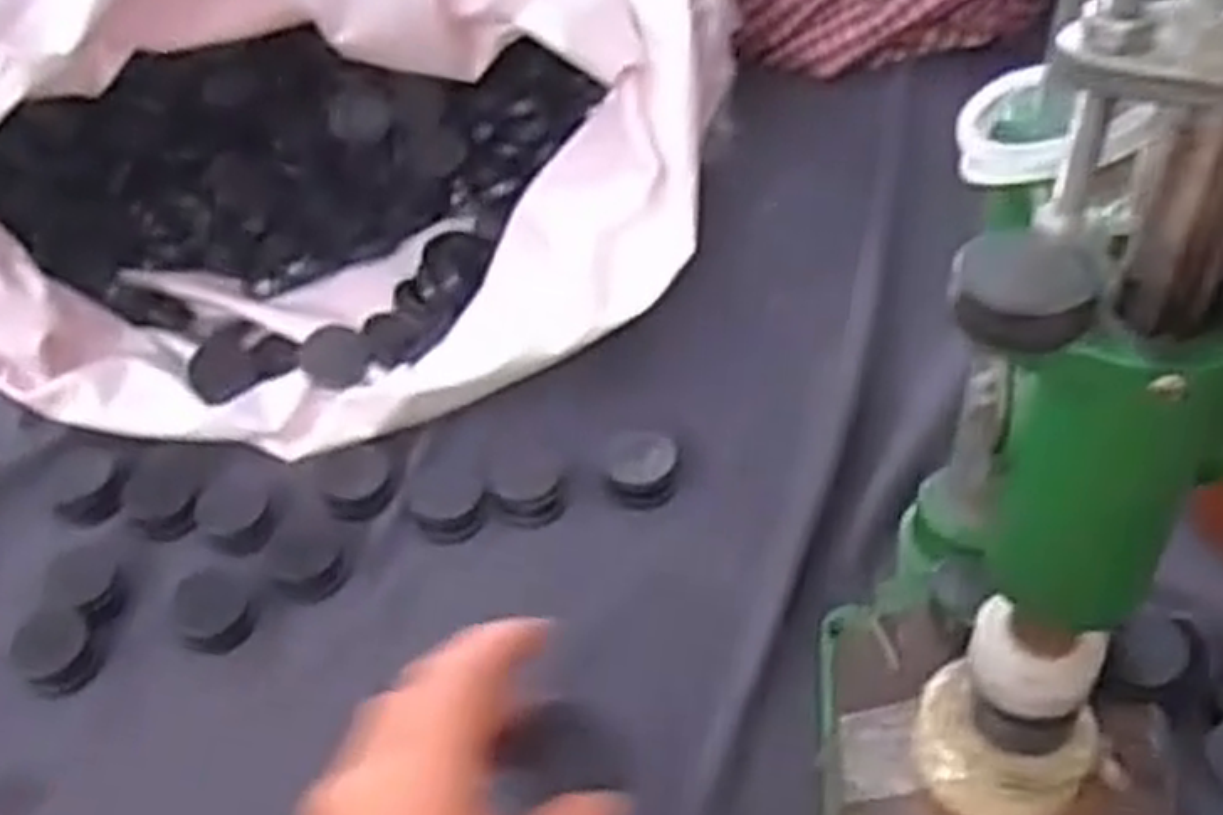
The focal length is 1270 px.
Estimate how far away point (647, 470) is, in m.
0.57
